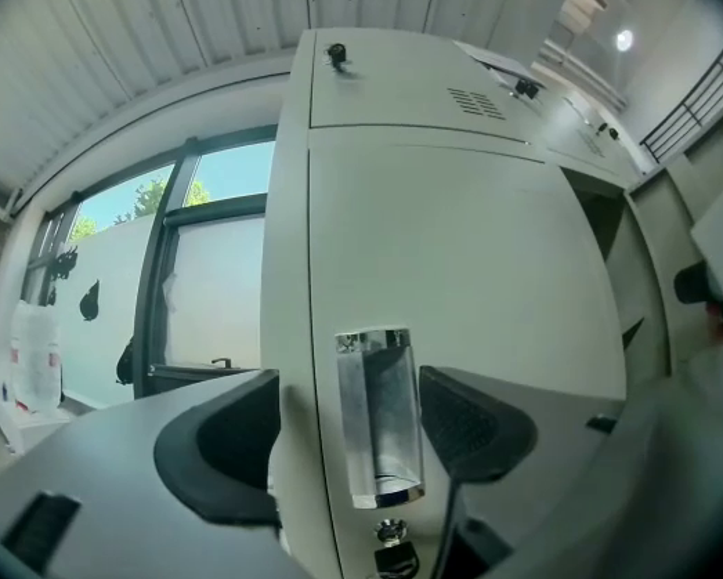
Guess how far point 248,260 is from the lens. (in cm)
87.8 centimeters
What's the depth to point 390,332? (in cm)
11.8 centimeters
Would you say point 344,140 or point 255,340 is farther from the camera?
Point 255,340
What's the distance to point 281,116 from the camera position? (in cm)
16.2 centimeters
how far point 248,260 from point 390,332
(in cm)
94.3 centimeters
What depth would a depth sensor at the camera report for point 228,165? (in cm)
105.2 centimeters
